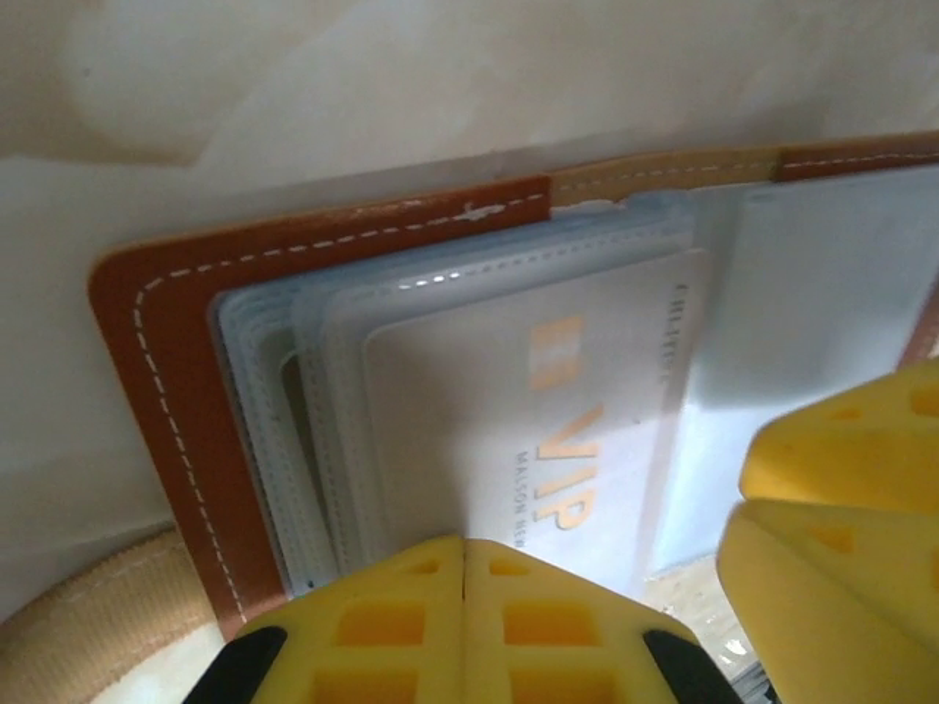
[INFO] closer to fingertips, the leather cover at pixel (154, 289) vs the wallet: wallet
